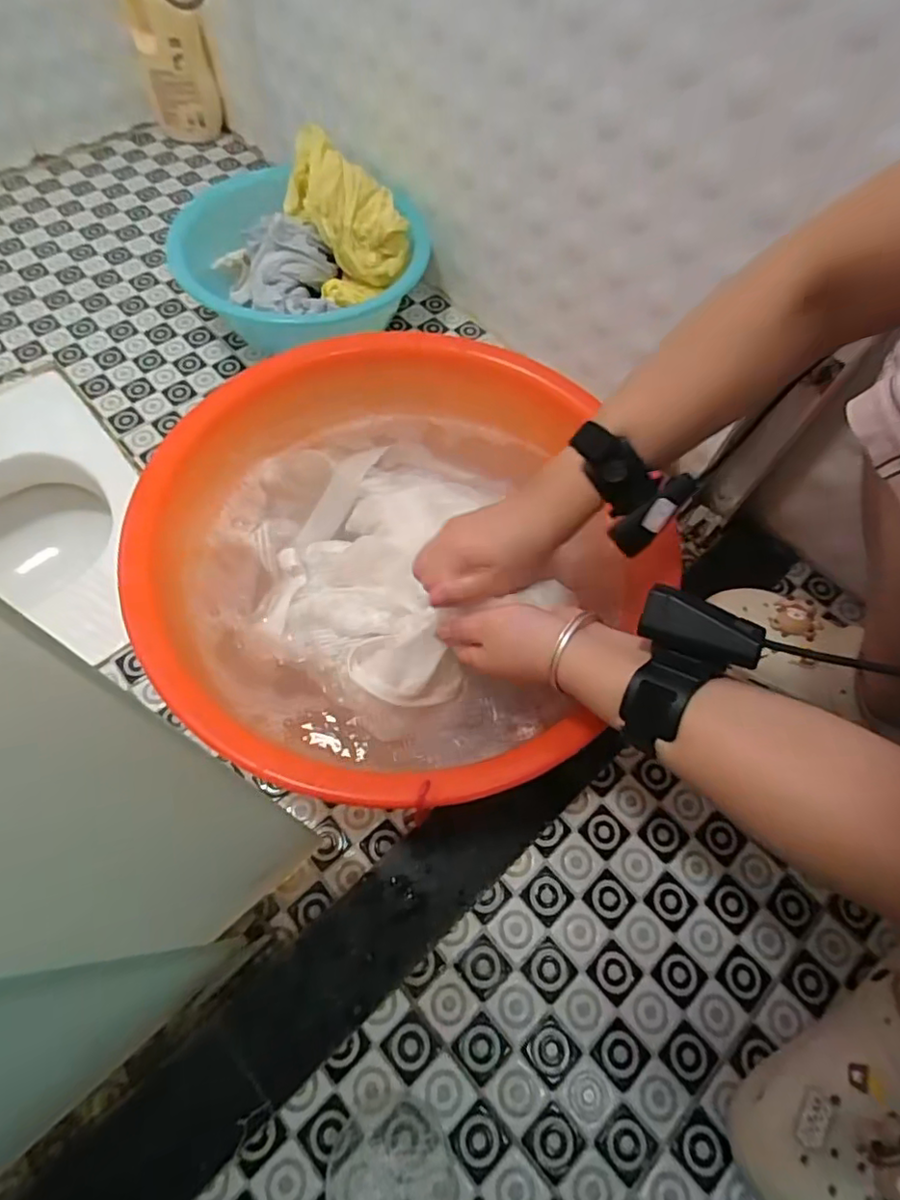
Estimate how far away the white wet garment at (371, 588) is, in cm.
53.9
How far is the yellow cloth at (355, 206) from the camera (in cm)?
71.3
